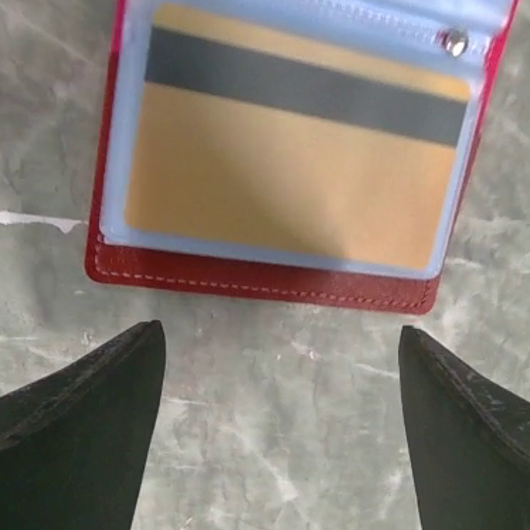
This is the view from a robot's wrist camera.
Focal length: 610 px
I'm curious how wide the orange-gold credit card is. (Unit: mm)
about 54 mm
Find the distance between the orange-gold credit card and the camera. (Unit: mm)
about 158 mm
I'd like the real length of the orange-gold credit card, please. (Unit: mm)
about 85 mm
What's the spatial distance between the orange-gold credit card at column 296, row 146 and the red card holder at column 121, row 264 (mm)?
about 55 mm
